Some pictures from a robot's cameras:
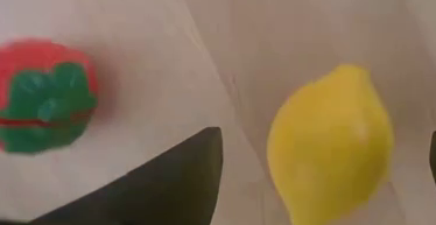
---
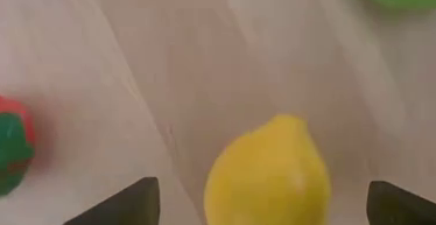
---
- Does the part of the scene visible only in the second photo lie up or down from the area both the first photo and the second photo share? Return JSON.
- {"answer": "up"}
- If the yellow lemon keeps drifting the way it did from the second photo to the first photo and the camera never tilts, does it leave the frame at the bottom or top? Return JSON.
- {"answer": "top"}
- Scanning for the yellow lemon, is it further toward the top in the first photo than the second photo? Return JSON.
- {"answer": "yes"}
